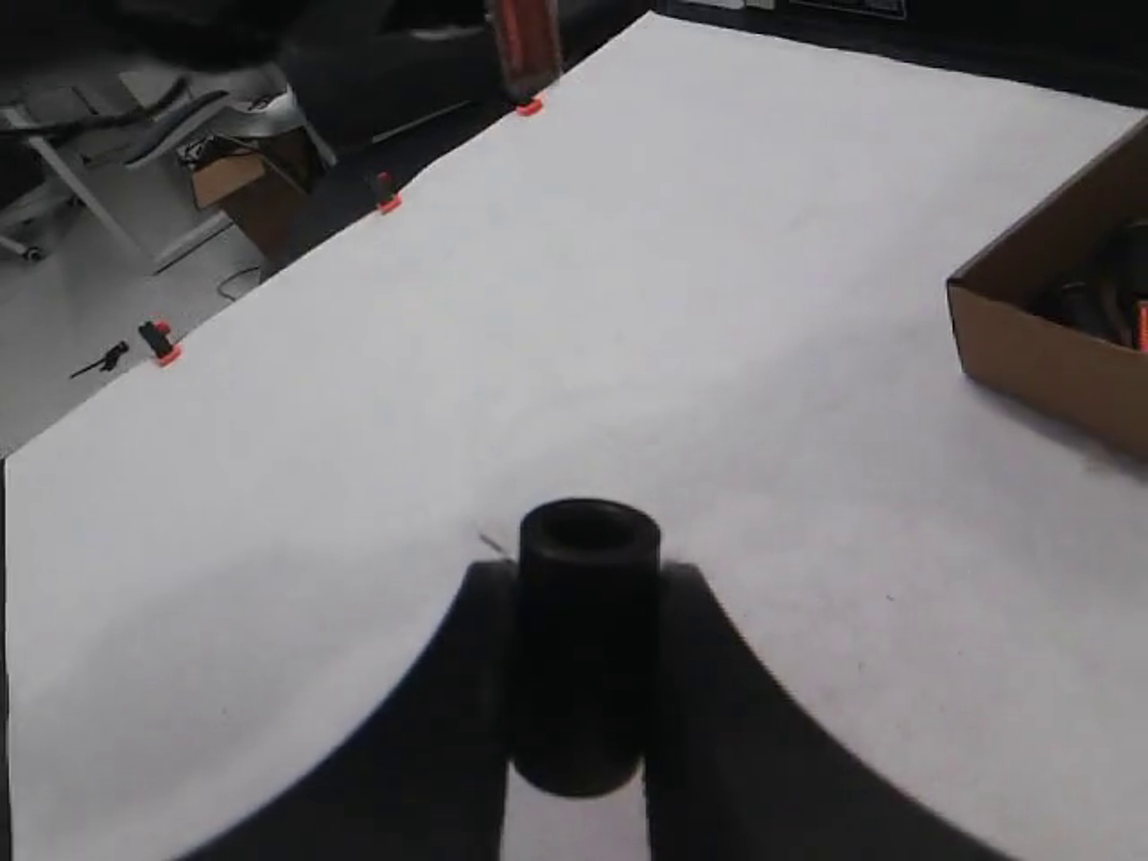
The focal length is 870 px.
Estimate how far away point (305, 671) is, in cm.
37.4
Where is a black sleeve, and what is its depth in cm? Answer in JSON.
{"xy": [583, 657], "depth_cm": 9.8}
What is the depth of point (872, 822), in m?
0.065
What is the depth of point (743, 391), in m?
0.389
